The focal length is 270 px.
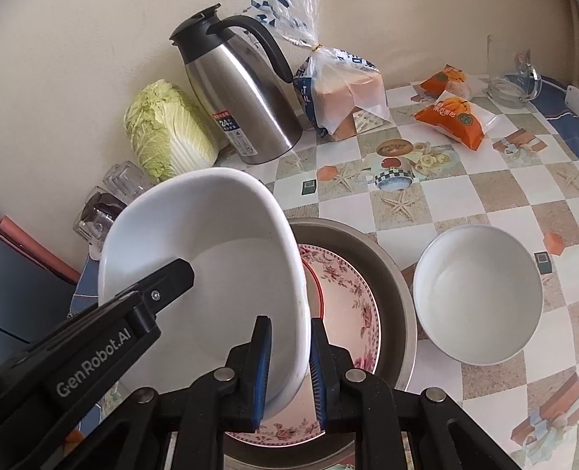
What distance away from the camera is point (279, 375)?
96 mm

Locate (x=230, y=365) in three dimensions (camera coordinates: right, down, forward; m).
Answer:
(-0.020, 0.044, 0.079)

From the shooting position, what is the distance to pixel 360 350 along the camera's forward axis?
0.601 ft

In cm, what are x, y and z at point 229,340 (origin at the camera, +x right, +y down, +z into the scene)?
(-3.4, 6.0, 14.0)

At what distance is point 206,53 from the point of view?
0.292m

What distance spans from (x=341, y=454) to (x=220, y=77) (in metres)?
0.436

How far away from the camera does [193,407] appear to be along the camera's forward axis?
2.22 inches

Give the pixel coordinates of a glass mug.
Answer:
(513, 72)

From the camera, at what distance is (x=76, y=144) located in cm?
53.2

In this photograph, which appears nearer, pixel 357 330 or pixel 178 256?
pixel 178 256

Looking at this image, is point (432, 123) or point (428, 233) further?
point (432, 123)

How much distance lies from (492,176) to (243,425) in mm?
344

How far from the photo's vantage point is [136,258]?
0.429 ft

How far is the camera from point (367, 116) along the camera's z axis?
34.5 centimetres

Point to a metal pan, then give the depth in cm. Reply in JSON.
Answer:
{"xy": [393, 278], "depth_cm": 18.4}

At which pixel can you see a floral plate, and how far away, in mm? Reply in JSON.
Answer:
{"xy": [345, 296], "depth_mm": 214}

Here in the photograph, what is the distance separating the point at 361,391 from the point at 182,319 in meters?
0.124

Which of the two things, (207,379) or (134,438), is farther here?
(207,379)

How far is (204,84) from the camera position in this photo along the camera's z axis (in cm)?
33.0

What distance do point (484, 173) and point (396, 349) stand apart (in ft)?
0.811

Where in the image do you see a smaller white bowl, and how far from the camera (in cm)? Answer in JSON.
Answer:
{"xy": [479, 296], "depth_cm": 18.5}
